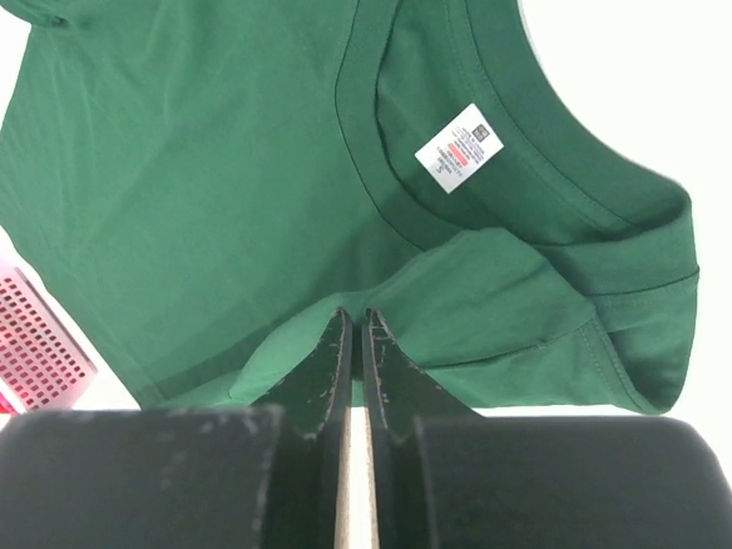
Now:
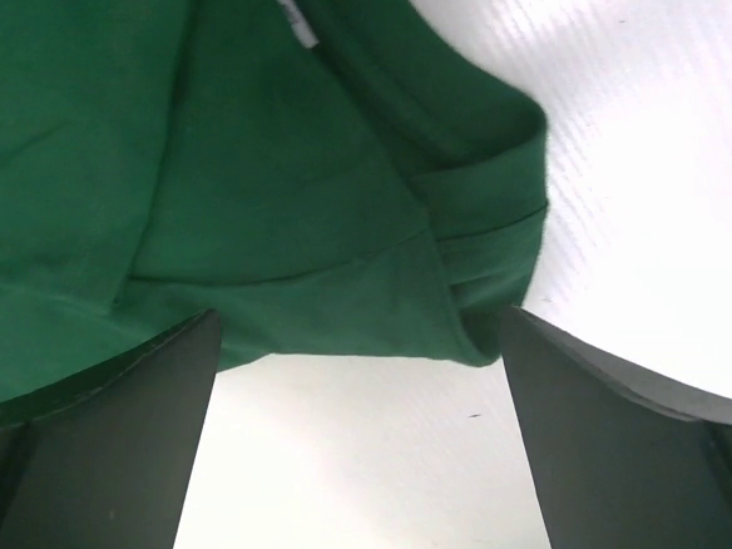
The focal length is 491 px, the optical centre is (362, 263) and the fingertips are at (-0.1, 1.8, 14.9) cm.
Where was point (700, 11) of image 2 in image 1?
out of view
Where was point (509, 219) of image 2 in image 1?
[661, 282]
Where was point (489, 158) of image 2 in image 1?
[636, 235]
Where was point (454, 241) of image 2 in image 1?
[609, 297]
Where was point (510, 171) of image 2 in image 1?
[657, 245]
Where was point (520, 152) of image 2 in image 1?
[664, 231]
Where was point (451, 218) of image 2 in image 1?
[604, 279]
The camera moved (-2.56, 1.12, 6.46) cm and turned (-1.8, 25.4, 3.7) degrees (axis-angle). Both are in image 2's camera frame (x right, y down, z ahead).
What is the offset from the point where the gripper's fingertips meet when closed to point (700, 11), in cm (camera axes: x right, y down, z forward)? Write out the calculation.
Same point in image 1: out of view, so can't triangulate
Depth: about 13.8 cm
Right of the camera: about 9.6 cm
Down from the camera: about -7.2 cm
From the fingertips = (right, down, depth) - fingertips = (9.6, -7.2, 13.8) - (-0.1, 1.8, 14.9) = (9.7, -9.0, -1.1) cm
Between the fingers? no
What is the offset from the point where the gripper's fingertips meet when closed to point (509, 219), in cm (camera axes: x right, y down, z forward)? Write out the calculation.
Same point in image 1: (661, 282)
Lens distortion: small
With the camera's turn undone = (661, 282) rotated by (1.8, -25.4, -3.7) degrees = (413, 255)
Parallax in x = 413 - 509 = -96 px
Pixels from centre = 413 - 362 = 51 px
Depth = (focal length * move right - pixels from centre * move ahead) / parallax = (491 * (-2.56) - 51 * 6.46) / (-96) = (-1256.96 - 329.46) / (-96) = -1586.42 / (-96) = 16.5 cm
Right of the camera = (x - centre x) * depth / focal length = (509 - 362) * 16.5 / 491 = 4.9 cm
Down from the camera = (y - centre y) * depth / focal length = (219 - 263) * 16.5 / 491 = -1.5 cm
From the fingertips = (right, down, depth) - fingertips = (4.9, -1.5, 16.5) - (-0.1, 1.8, 14.9) = (5.0, -3.3, 1.6) cm
Between the fingers? no
